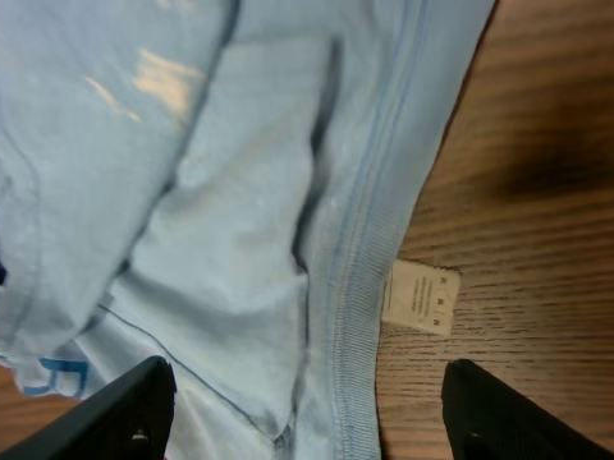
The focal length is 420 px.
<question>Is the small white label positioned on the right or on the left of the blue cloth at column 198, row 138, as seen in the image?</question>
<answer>Right</answer>
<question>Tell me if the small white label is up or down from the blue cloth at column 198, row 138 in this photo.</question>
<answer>Down</answer>
